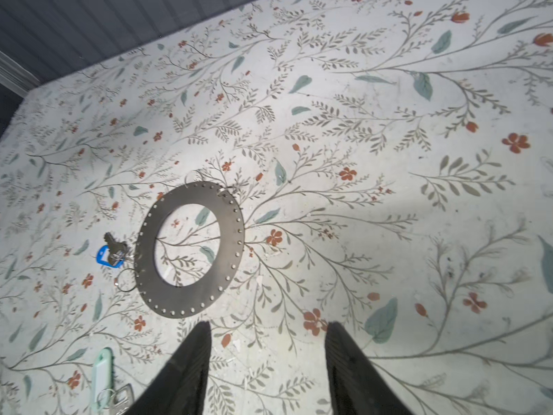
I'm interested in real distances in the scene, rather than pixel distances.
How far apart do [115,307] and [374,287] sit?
0.267 meters

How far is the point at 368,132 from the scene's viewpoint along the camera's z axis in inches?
9.19

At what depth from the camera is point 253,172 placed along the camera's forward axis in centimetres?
26.1

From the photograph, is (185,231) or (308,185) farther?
(185,231)

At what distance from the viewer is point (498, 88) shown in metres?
0.209

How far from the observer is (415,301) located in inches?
6.86

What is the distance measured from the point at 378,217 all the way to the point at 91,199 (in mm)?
385

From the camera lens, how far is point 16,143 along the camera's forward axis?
1.615 feet

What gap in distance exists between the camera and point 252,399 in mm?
184

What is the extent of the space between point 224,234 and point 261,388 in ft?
0.422

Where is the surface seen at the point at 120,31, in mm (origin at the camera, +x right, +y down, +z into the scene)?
(-337, -357, 484)

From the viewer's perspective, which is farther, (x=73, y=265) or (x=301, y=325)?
(x=73, y=265)

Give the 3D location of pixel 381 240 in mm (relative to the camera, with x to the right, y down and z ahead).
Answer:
(86, 25, 195)

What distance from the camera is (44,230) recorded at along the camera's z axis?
34.6 cm

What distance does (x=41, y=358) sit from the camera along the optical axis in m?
0.261

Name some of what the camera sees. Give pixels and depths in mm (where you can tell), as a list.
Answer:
- keyring (195, 178)
- whitish-headed key (101, 373): 228 mm

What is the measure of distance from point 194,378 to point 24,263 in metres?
0.435

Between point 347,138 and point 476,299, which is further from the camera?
point 347,138
